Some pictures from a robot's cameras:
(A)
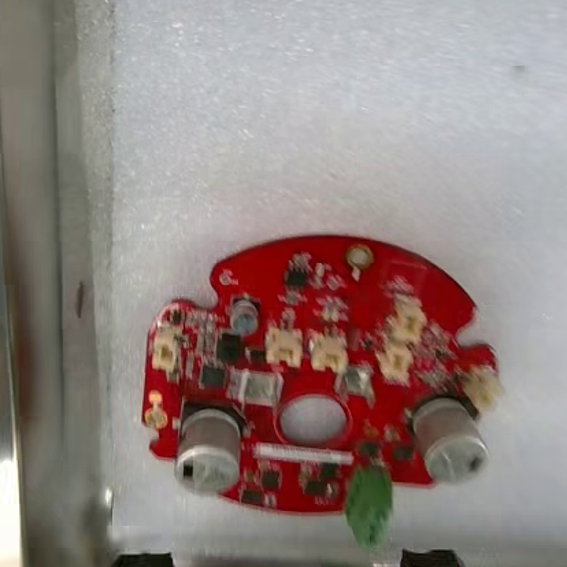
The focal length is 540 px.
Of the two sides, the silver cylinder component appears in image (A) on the right.
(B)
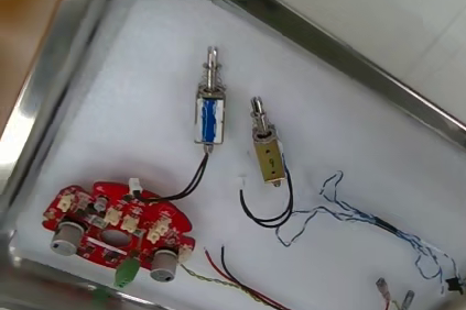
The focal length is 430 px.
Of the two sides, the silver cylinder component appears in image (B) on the left.
